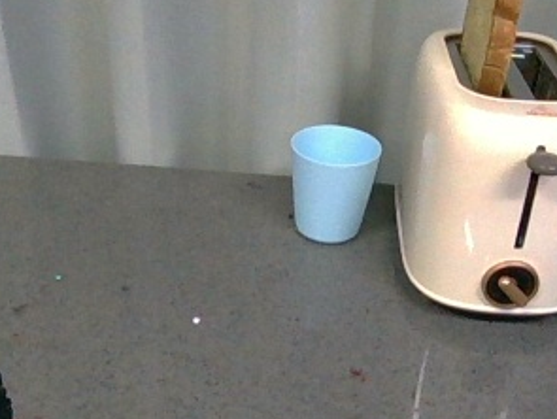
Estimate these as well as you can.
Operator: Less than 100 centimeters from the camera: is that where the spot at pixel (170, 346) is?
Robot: yep
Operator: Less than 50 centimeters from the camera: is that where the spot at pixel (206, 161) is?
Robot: nope
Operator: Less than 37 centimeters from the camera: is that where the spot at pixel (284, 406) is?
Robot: nope
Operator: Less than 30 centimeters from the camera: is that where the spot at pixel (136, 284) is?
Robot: nope
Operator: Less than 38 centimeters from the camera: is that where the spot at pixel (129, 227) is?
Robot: nope
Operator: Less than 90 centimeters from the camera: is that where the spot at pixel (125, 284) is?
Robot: yep
